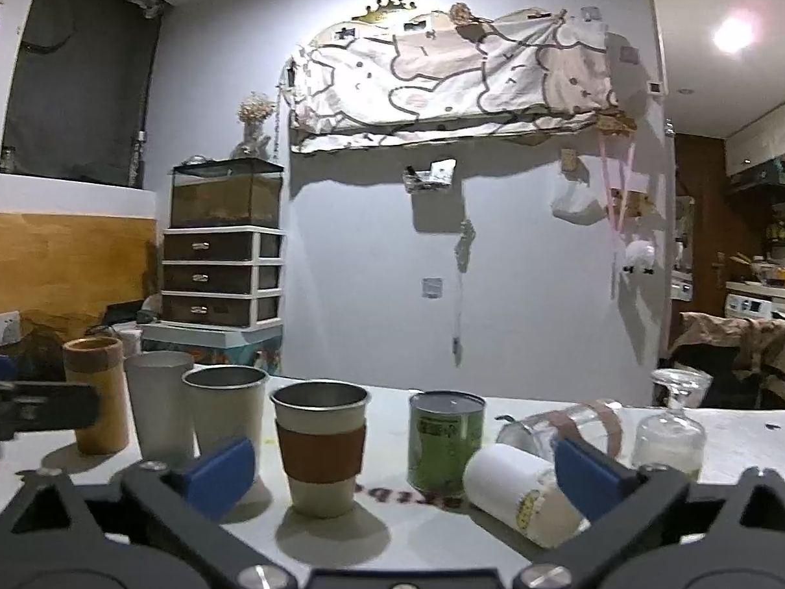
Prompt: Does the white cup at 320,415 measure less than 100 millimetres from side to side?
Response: Yes

